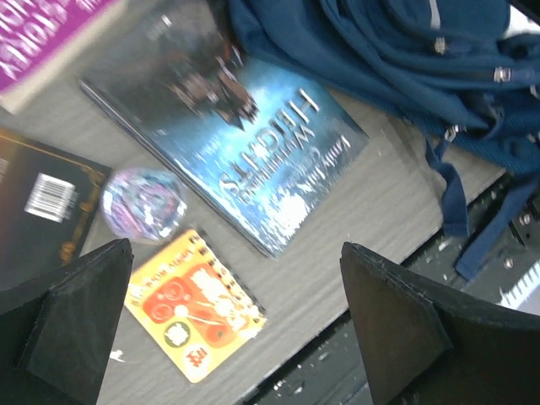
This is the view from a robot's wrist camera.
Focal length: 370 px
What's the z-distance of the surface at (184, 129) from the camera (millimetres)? 292 mm
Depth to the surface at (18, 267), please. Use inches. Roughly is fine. 10 in
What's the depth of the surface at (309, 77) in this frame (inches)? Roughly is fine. 13 in
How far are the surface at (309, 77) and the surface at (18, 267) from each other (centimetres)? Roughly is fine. 28 cm
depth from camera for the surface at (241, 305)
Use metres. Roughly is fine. 0.31 m
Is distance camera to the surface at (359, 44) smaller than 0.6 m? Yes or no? yes
